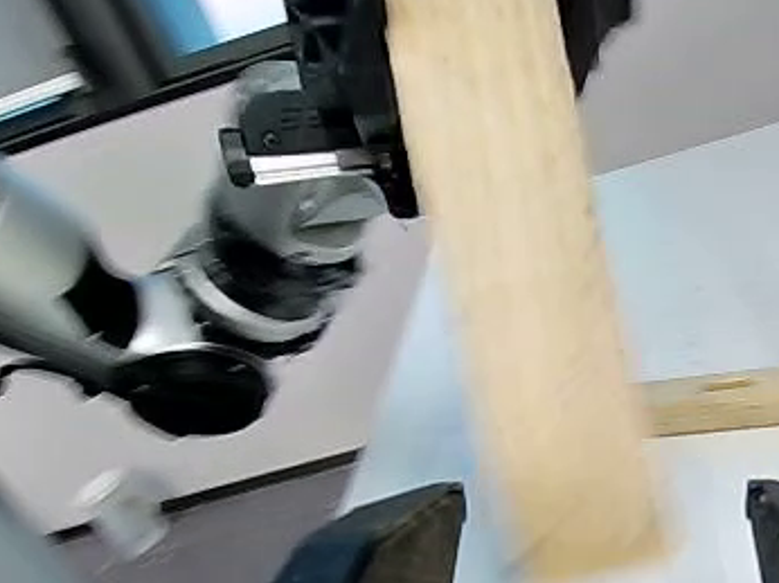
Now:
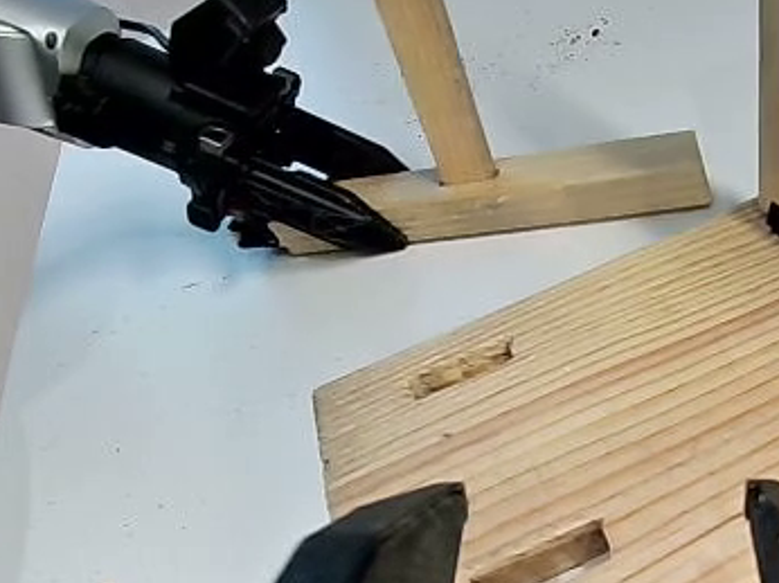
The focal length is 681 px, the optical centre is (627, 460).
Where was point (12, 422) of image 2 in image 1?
hidden
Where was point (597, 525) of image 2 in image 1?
out of view
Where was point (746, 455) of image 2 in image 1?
out of view
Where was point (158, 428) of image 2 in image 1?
out of view
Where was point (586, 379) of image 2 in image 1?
out of view
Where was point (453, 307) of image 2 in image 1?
[694, 560]
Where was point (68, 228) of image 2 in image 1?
[408, 384]
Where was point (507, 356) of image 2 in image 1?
out of view
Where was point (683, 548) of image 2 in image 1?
out of view
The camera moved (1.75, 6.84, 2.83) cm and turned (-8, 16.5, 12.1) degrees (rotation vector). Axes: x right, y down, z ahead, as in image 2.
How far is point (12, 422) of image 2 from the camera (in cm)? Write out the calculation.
Same point in image 1: hidden, so can't triangulate
Depth ≈ 30.3 cm
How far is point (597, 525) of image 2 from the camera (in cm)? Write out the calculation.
Same point in image 1: out of view, so can't triangulate
Depth ≈ 16.8 cm
